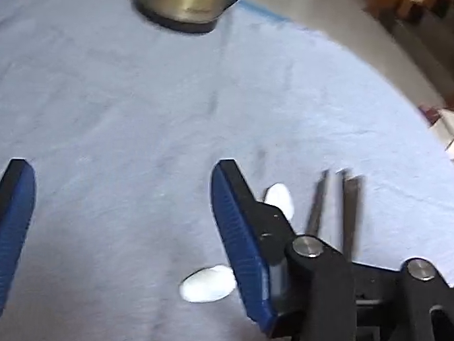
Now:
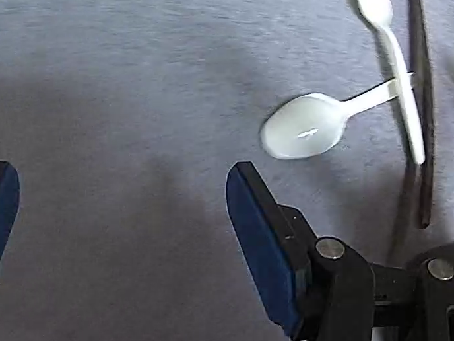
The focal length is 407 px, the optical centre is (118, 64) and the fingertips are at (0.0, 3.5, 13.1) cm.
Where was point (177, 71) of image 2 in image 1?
[135, 248]
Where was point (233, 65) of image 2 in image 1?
[169, 248]
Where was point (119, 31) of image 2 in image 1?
[104, 223]
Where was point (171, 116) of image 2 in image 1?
[127, 274]
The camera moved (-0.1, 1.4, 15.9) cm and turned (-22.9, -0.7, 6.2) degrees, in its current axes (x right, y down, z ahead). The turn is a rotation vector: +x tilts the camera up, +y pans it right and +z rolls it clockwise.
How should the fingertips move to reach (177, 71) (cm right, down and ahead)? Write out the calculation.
In image 1: (135, 248)
Lens distortion: too large to triangulate
Estimated depth: about 19.7 cm
Right of the camera = (x - centre x) * depth / focal length = (177 - 118) * 19.7 / 407 = 2.9 cm
Down from the camera = (y - centre y) * depth / focal length = (71 - 64) * 19.7 / 407 = 0.3 cm
From the fingertips = (right, down, depth) - fingertips = (2.9, 0.3, 19.7) - (0.0, 3.5, 13.1) = (2.9, -3.2, 6.6) cm
If I closed now, would that point be between the fingertips? no
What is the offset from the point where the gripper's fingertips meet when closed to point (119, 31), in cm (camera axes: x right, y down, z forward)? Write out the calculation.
In image 1: (104, 223)
Lens distortion: too large to triangulate
Estimated depth: about 20.6 cm
Right of the camera = (x - centre x) * depth / focal length = (119 - 118) * 20.6 / 407 = 0.1 cm
Down from the camera = (y - centre y) * depth / focal length = (31 - 64) * 20.6 / 407 = -1.7 cm
From the fingertips = (right, down, depth) - fingertips = (0.1, -1.7, 20.6) - (0.0, 3.5, 13.1) = (0.1, -5.2, 7.5) cm
If I closed now, would that point be between the fingertips? no
